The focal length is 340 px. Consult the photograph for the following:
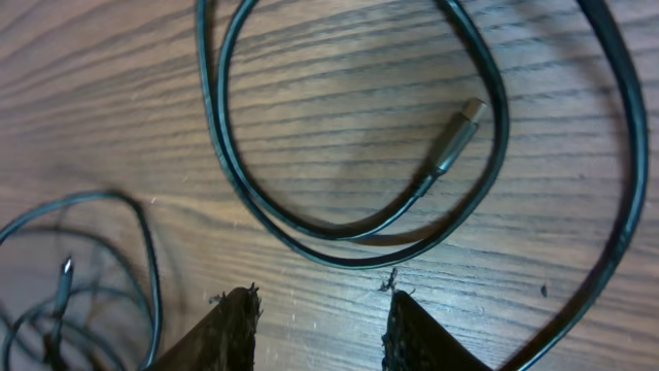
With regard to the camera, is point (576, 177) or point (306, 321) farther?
point (306, 321)

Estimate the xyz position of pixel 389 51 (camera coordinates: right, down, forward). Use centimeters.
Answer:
(2.5, -5.2, 13.1)

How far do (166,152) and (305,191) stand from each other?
8.2 centimetres

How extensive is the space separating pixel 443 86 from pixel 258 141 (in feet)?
0.28

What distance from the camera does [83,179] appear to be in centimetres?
20.6

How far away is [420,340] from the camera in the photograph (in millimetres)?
66

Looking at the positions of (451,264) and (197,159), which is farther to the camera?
(197,159)

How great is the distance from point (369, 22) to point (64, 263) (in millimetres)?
261

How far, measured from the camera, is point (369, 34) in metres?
0.13

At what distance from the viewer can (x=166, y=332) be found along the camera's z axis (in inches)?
8.87

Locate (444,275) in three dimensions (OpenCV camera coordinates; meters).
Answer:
(0.053, 0.042, 0.151)

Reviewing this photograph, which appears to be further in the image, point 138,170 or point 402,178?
point 138,170

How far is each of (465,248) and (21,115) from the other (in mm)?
269

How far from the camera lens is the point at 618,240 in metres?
0.12

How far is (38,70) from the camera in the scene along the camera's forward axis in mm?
192

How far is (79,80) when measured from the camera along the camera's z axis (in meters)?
0.18

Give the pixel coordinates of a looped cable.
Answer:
(352, 263)

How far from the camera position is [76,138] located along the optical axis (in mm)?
198
